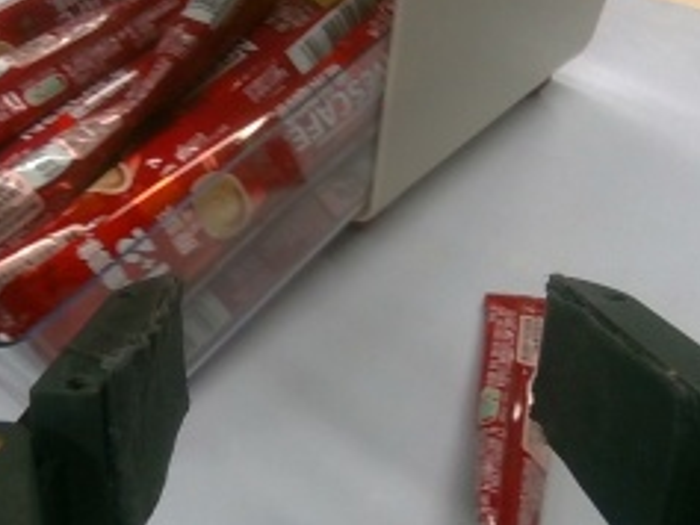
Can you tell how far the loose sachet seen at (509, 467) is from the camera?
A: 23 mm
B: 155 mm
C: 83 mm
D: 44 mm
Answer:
B
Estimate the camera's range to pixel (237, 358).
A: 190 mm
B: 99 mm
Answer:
A
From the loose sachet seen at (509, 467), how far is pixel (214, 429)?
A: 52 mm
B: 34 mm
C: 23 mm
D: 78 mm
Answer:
D
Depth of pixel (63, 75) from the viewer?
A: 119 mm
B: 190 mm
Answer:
B
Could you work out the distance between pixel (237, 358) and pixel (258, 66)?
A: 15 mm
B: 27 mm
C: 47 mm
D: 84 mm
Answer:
D
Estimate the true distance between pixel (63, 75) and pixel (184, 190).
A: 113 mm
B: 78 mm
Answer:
B
